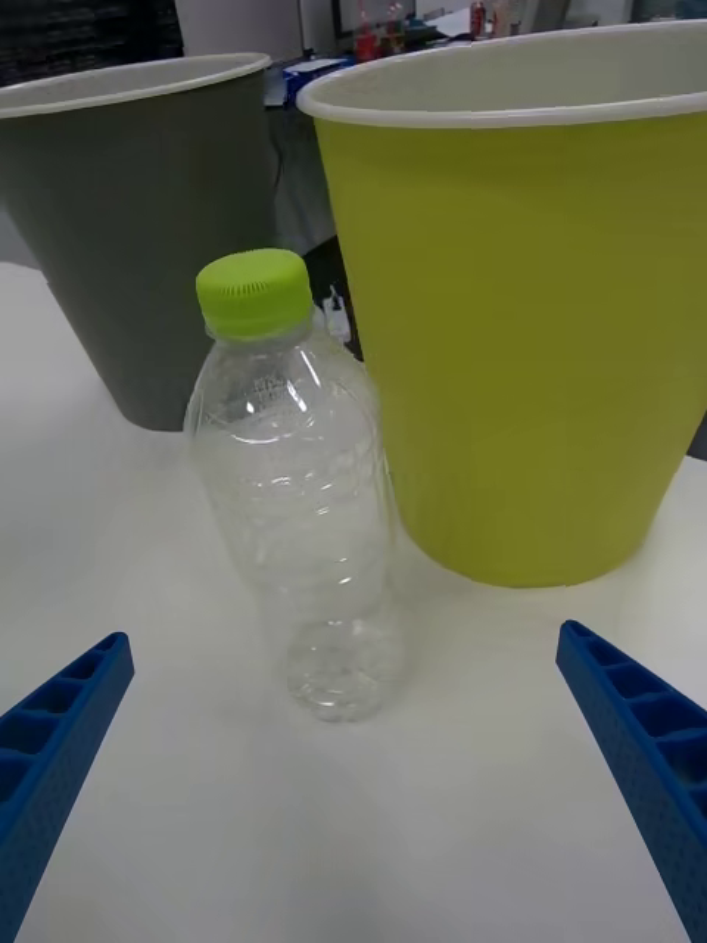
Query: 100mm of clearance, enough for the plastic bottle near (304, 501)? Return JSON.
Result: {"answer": true}
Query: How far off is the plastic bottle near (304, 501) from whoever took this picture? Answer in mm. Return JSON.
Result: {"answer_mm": 176}
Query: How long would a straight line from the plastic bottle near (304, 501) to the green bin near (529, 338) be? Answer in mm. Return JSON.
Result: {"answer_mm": 100}
